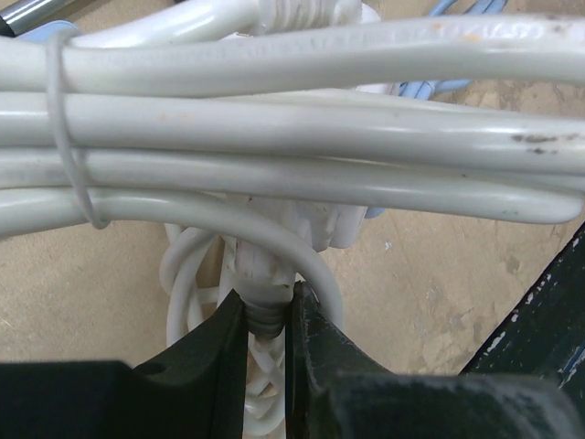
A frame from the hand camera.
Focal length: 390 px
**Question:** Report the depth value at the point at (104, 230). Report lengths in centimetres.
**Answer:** About 17.6 cm from the camera.

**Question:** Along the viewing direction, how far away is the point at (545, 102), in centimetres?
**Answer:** Estimated at 30.7 cm.

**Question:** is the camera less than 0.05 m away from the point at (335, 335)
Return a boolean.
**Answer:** False

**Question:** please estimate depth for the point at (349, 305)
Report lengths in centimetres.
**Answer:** About 22.1 cm from the camera.

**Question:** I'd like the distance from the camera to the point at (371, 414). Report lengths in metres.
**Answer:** About 0.032 m.

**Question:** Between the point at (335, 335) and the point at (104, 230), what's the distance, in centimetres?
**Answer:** Around 12.6 cm.

